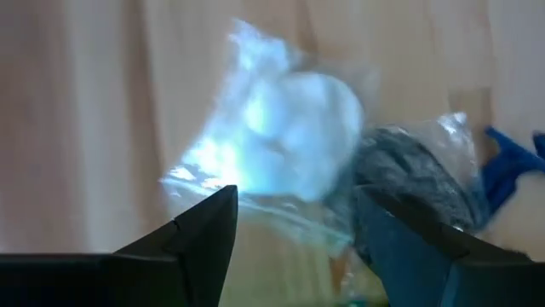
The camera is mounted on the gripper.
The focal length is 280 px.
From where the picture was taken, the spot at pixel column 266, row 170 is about 15 cm away.
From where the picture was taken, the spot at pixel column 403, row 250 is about 8 cm away.
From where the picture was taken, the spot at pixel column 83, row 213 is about 15 cm away.
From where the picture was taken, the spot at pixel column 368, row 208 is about 10 cm away.
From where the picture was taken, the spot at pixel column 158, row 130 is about 16 cm away.
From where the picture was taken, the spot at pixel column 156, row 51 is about 16 cm away.
